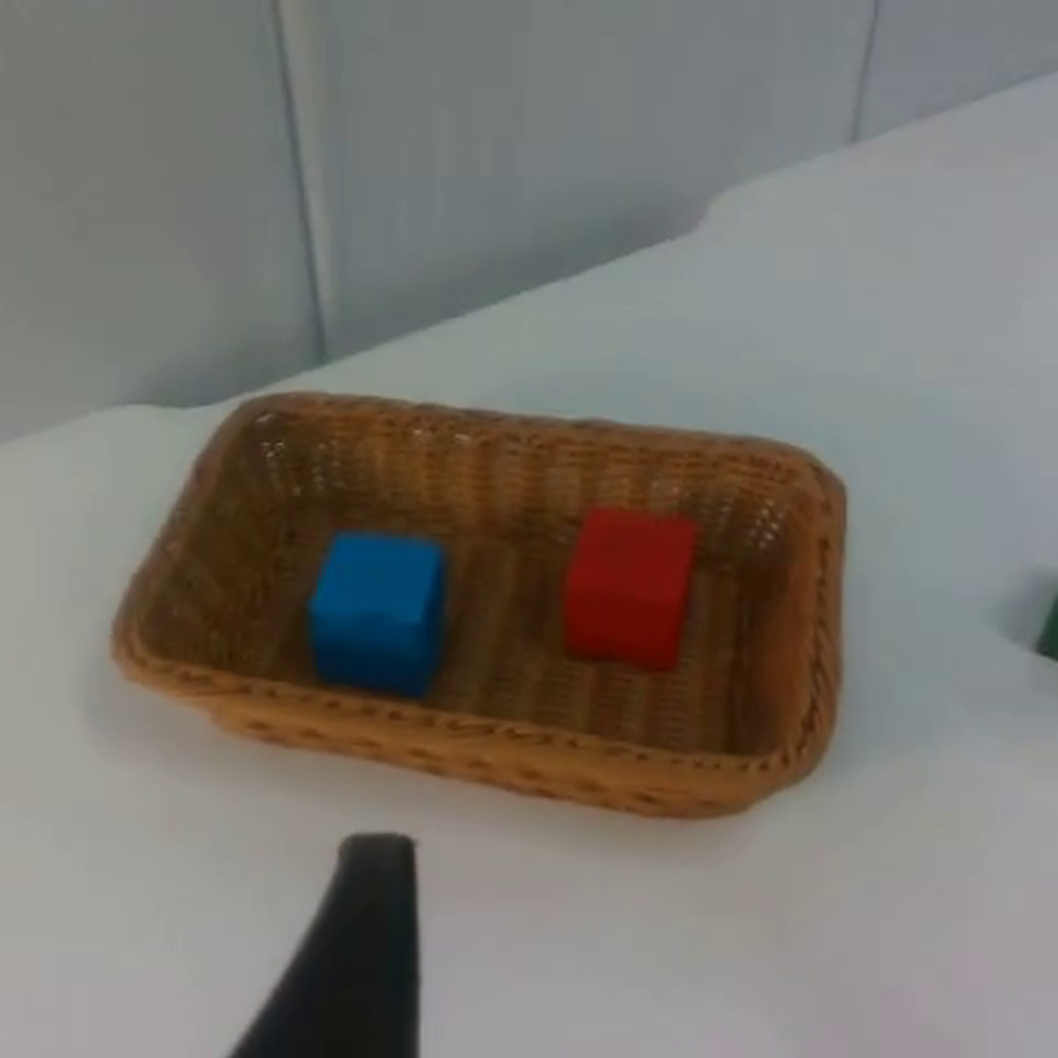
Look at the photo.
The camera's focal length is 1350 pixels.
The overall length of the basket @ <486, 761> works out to 11.6 inches.
